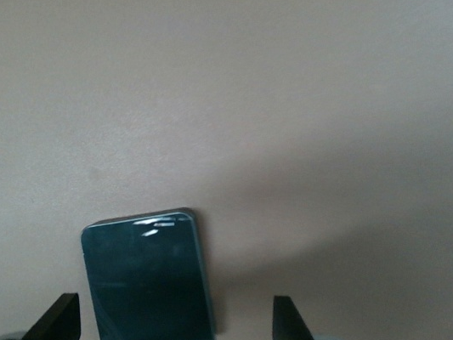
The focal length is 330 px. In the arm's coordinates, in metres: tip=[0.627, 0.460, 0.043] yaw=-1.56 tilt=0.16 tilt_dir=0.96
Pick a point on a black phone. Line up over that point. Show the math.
Black phone: at (150, 280)
Going straight down, the gripper lands at: (189, 282)
Offset right in the picture ≈ -0.025 m
Offset up in the picture ≈ 0.000 m
Picture right, in the arm's axes = (cos(yaw), sin(yaw)) = (cos(-1.56), sin(-1.56)) = (0.011, -1.000)
Picture up, in the arm's axes = (-sin(yaw), cos(yaw)) = (1.000, 0.011)
Move = offset right · picture right + offset up · picture up = -0.025 · (0.011, -1.000) + 0.000 · (1.000, 0.011) = (0.000, 0.025) m
Goal = tip + move = (0.627, 0.460) + (0.000, 0.025) = (0.627, 0.485) m
Distance to move = √(0.000² + 0.025²) = 0.025 m
Lined up before the move (within 0.02 m)? 0.025 ≥ 0.02, so no
